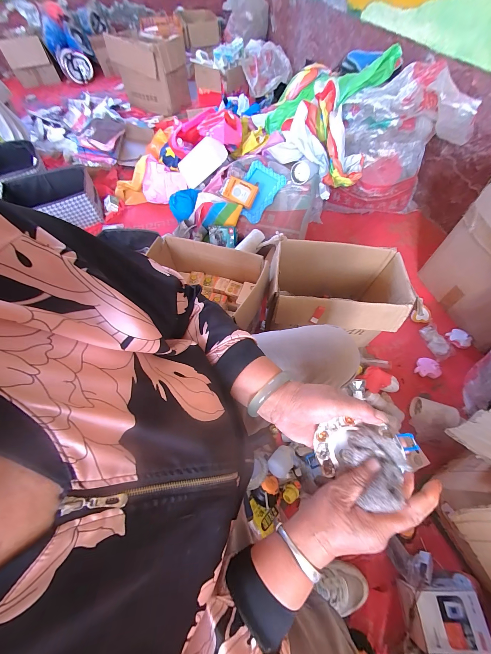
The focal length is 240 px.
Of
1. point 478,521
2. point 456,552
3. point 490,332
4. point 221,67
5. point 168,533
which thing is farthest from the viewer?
point 221,67

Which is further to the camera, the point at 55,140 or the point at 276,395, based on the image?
the point at 55,140

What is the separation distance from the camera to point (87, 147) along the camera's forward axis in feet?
5.338

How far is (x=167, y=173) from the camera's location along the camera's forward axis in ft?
4.535

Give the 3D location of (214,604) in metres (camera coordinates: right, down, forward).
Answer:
(-0.030, 0.270, 0.237)

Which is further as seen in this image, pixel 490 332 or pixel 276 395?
pixel 490 332

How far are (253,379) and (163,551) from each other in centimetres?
17.2

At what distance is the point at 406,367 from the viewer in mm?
874

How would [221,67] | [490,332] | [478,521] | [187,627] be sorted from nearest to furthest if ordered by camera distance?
[187,627], [478,521], [490,332], [221,67]

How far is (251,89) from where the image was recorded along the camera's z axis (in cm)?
197.4

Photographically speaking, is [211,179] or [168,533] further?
[211,179]

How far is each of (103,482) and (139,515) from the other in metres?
0.038

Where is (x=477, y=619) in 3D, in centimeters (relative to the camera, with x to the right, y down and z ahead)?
(50.1, 63.4, 52.8)

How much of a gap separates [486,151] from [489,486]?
1232 mm

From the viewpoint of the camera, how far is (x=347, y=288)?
2.887 feet

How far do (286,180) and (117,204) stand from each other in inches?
41.09

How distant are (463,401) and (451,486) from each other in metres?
0.366

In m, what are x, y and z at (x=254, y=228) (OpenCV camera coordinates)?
(0.038, -0.422, 1.046)

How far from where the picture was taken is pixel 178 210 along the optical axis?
3.719ft

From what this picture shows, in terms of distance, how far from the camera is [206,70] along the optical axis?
1974 mm

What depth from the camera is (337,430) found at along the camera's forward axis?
11.18 inches

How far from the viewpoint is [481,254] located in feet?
2.565

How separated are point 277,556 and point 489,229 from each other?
0.990m
